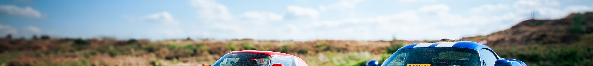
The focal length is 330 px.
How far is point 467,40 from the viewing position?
8.67 metres

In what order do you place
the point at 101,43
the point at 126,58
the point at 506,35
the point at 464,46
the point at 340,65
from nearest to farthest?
the point at 464,46
the point at 340,65
the point at 126,58
the point at 101,43
the point at 506,35

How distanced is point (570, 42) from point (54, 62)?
31.9 m

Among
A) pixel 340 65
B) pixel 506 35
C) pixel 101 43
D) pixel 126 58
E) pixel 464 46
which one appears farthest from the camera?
pixel 506 35

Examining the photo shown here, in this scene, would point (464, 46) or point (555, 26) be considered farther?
point (555, 26)

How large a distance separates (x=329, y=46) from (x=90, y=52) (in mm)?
15604

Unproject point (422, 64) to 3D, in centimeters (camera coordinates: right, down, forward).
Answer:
(174, 44, 455)

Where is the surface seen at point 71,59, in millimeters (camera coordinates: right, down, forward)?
(-12685, 1492, 18578)

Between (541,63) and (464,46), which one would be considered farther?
(541,63)

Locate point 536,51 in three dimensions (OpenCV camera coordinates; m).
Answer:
(15.08, 1.15, 20.73)

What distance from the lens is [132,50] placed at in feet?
76.0

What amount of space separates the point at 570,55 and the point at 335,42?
13625mm

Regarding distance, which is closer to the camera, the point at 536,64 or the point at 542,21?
the point at 536,64

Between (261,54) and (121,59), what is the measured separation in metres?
18.0

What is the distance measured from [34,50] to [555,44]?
3416cm

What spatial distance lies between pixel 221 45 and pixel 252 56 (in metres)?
20.7

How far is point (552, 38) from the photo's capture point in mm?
24422

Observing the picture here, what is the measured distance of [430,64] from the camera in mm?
4539

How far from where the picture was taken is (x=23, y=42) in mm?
21969

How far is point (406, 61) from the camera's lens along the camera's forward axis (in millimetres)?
4867

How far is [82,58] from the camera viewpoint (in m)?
19.1

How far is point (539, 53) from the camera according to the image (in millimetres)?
20141

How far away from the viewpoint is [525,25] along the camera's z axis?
32.0 m
